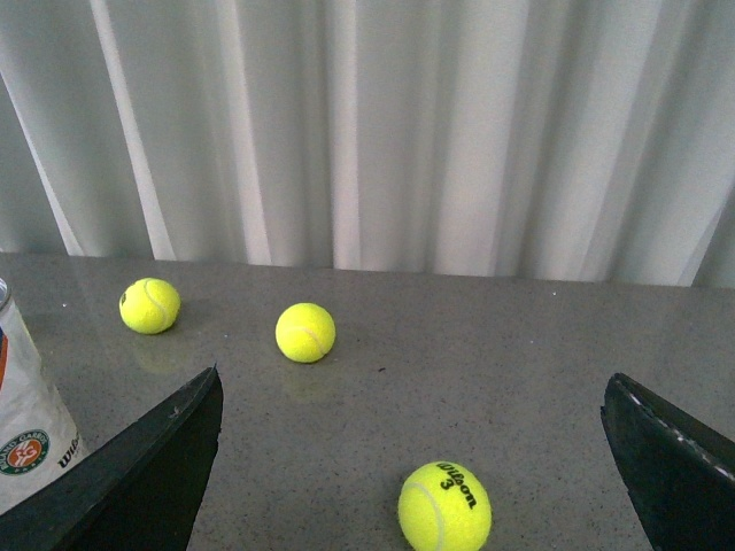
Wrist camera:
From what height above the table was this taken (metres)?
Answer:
0.350 m.
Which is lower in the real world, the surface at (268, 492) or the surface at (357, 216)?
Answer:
The surface at (268, 492).
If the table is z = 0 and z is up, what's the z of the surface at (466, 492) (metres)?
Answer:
0.054 m.
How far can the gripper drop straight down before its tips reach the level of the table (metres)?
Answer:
0.281 m.
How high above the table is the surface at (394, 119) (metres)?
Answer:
0.233 m.
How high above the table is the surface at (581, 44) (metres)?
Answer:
0.329 m.
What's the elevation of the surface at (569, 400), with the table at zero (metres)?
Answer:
0.000 m.
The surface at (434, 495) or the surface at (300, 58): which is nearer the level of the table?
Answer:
The surface at (434, 495).
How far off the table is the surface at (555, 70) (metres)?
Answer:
0.298 m.
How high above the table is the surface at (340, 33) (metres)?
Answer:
0.335 m.
